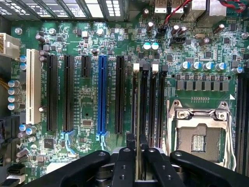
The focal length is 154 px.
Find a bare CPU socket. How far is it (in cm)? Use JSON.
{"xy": [200, 136], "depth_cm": 18.0}
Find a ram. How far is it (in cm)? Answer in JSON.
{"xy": [137, 101], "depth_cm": 18.1}
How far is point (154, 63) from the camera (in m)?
0.177
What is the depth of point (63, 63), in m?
0.185
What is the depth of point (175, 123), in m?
0.179
